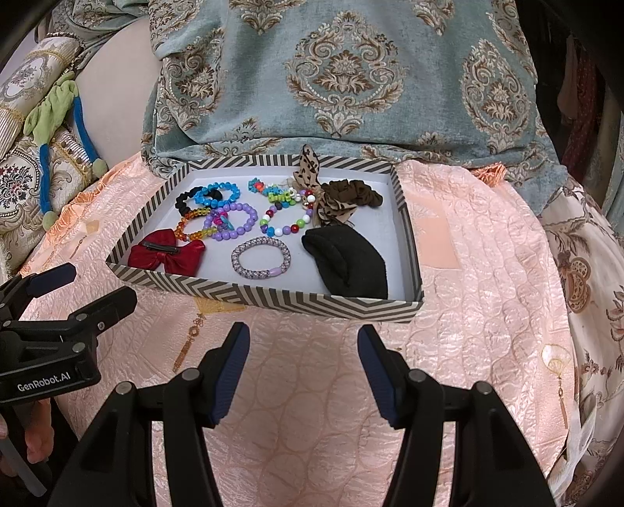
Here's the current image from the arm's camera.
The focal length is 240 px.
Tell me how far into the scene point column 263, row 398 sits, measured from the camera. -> Roughly 15.3 cm
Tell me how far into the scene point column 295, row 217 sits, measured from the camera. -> Roughly 28.3 cm
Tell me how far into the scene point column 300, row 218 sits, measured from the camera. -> Roughly 28.2 cm
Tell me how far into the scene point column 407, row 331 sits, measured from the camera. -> Roughly 18.2 cm
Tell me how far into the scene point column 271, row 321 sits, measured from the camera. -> Roughly 19.9 cm
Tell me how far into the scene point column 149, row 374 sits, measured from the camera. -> Roughly 16.4 cm
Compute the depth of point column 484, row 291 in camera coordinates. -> Roughly 19.5 cm
